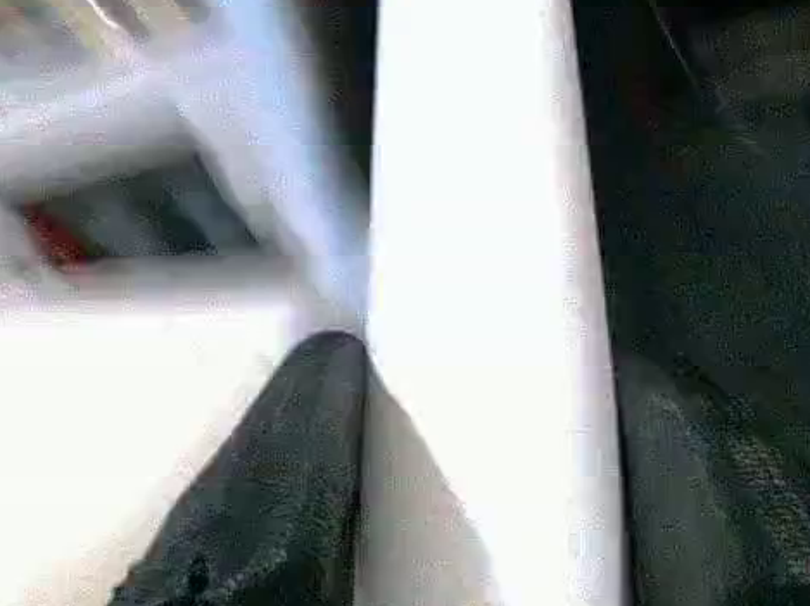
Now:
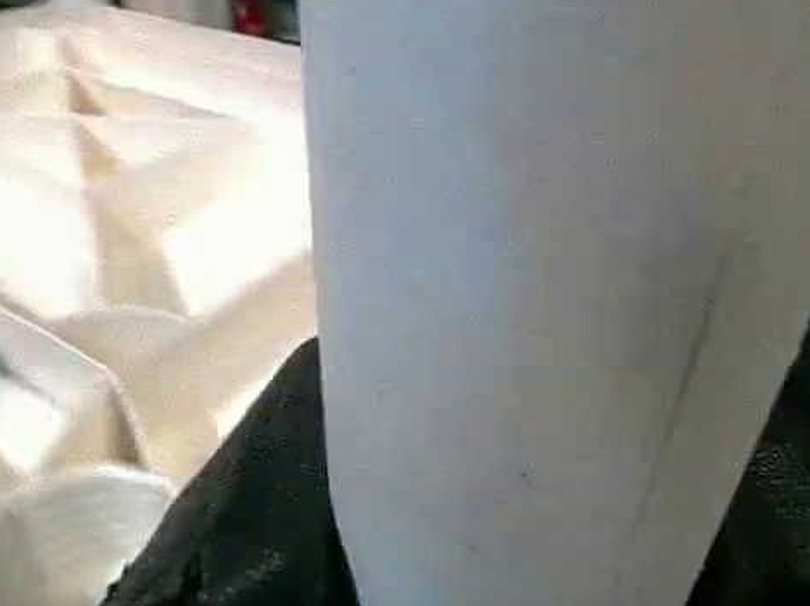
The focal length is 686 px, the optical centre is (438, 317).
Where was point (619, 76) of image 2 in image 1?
out of view
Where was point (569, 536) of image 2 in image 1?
out of view
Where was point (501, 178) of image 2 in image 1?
out of view
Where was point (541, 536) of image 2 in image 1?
out of view
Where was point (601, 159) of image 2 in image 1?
out of view
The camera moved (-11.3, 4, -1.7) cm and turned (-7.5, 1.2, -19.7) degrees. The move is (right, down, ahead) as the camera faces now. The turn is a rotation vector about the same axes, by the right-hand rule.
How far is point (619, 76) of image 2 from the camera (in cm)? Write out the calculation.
Match in image 1: out of view, so can't triangulate
Estimated depth ≈ 4.2 cm
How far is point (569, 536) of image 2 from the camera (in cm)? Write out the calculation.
Match in image 1: out of view, so can't triangulate
Estimated depth ≈ 5.8 cm
